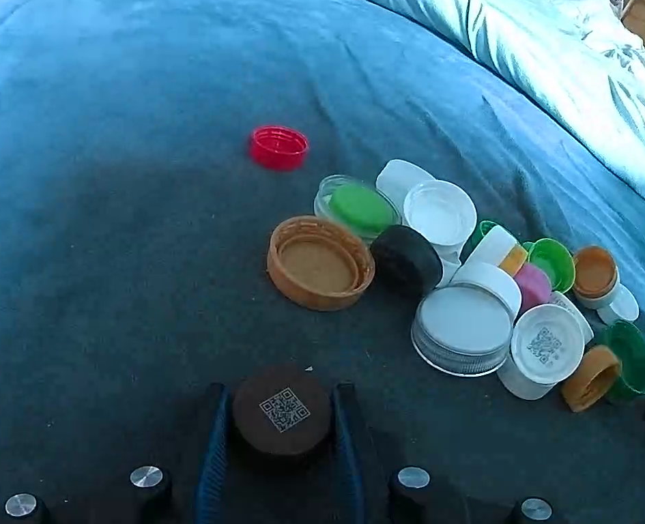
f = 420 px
### Depth estimate for the printed code seen at (283, 420), please.
approximately 110 mm

### Camera-to-grey-blue bedspread seen at (2, 241) range?
approximately 138 mm

### distance pixel (62, 20) and the grey-blue bedspread seen at (2, 241)
approximately 296 mm

### Using depth, how far is the printed code seen at (283, 420) from pixel (31, 220)?
approximately 137 mm

